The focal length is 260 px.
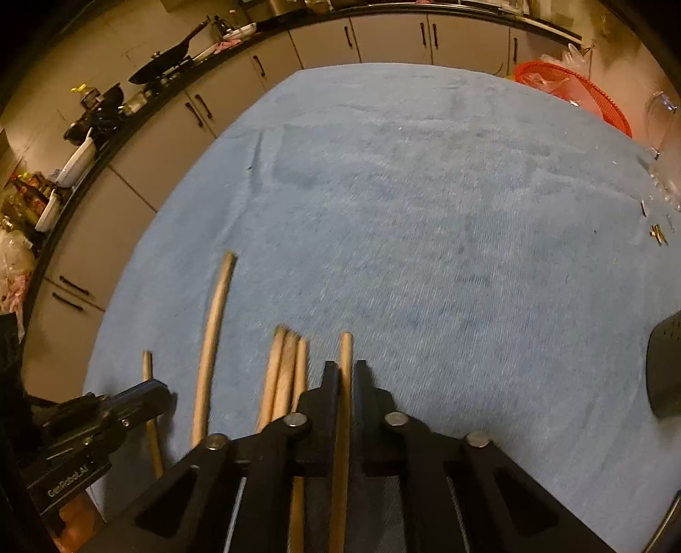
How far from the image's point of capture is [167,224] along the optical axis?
0.679 ft

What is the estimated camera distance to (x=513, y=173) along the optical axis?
0.489 ft

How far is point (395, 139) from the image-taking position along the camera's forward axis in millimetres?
184

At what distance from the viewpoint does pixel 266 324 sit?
0.143 metres

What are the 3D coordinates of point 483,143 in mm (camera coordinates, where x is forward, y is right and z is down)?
(166, 116, -130)

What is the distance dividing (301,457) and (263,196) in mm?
182

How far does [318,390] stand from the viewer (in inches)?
3.78

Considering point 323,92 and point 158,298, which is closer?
point 158,298

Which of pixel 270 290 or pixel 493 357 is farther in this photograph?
pixel 270 290

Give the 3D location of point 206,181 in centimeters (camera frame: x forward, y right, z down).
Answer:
(21.9, -13.9, -12.1)

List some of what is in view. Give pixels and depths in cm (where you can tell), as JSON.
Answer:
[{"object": "wooden stick", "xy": [345, 353], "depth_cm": 12.4}, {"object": "blue cloth", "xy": [426, 213], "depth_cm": 15.0}, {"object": "long handle", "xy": [213, 336], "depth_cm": 14.5}, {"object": "cluttered counter", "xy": [107, 111]}, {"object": "red basket", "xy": [570, 94]}]

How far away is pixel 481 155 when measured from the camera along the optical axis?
161 millimetres

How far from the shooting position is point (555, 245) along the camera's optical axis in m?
0.123

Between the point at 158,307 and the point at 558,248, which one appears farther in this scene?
the point at 158,307

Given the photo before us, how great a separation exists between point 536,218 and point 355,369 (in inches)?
5.93

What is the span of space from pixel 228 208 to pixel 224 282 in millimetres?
73

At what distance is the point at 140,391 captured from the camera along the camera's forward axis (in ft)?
0.392

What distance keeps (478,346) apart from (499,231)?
0.073 metres
